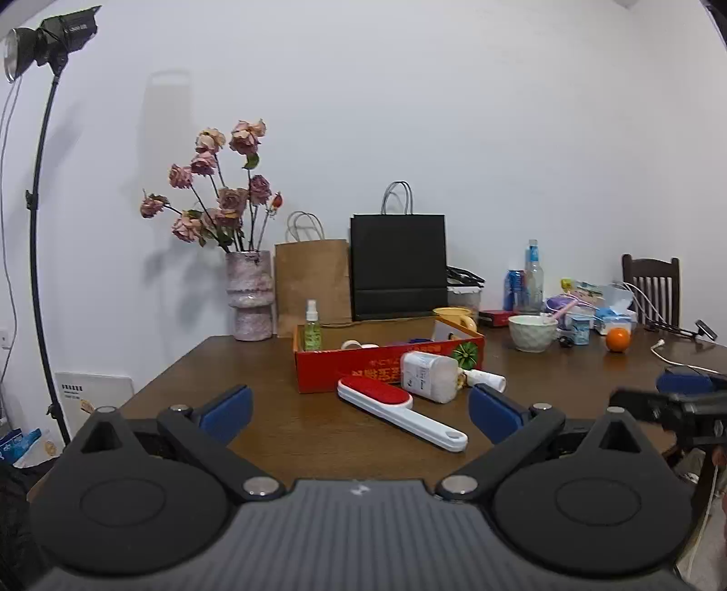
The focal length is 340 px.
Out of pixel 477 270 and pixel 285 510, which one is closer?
pixel 285 510

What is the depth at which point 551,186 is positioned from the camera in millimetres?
1020

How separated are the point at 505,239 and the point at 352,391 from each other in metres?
0.81

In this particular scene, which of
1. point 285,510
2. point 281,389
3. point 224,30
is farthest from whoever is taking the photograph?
point 224,30

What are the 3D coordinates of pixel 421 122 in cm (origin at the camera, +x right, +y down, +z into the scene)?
(18.9, -56.9, 95.4)

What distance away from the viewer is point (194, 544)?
0.128 feet

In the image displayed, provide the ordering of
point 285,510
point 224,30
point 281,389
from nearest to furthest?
point 285,510 < point 281,389 < point 224,30

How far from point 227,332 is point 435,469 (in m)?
0.83

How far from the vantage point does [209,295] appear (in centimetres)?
96.5

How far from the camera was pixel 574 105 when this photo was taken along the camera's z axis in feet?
3.24

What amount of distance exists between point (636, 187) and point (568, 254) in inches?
21.96

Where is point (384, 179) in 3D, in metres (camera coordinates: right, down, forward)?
(0.068, -0.368, 0.969)

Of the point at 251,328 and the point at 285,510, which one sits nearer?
the point at 285,510

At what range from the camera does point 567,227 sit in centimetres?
104.4

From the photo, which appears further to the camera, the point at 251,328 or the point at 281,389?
the point at 251,328

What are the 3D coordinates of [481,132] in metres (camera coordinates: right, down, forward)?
(0.395, -0.562, 0.975)

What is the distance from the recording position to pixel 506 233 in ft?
3.37

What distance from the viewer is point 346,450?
365 mm

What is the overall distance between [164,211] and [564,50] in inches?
66.50

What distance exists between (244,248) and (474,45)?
108.4 centimetres

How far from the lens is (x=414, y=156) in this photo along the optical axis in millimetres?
968

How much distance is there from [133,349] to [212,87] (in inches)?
35.86

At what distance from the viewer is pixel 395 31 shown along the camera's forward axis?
89.7cm
